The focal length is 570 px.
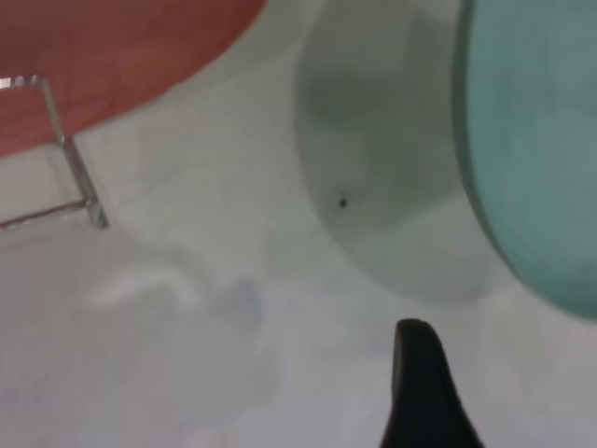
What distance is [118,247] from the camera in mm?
261

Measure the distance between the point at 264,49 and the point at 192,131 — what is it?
0.062 metres

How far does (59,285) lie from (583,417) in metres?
0.334

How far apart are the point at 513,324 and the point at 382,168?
132 millimetres

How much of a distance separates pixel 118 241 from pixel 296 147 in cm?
10.5

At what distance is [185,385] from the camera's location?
0.269 m

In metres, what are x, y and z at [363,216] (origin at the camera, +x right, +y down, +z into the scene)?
(0.033, -0.008, 0.321)

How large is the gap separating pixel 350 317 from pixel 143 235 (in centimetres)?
11.8

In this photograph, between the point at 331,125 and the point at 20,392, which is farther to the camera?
the point at 331,125

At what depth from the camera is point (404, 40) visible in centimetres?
34.6

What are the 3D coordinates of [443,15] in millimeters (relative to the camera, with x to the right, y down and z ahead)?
(87, -135, 362)

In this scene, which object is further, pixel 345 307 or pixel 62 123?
pixel 345 307

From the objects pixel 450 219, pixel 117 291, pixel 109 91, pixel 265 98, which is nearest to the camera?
pixel 109 91

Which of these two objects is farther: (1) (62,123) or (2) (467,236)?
(2) (467,236)

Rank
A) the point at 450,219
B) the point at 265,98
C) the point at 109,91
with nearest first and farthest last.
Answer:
the point at 109,91
the point at 265,98
the point at 450,219

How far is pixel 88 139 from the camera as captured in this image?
26.1 cm

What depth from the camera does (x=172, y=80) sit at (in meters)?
0.245

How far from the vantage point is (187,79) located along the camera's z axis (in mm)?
285

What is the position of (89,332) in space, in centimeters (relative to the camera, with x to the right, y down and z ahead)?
(-9.5, 4.5, 25.2)

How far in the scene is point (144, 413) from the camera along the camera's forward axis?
260mm

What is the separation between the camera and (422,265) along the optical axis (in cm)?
33.5

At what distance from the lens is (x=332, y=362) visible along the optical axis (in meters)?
0.304
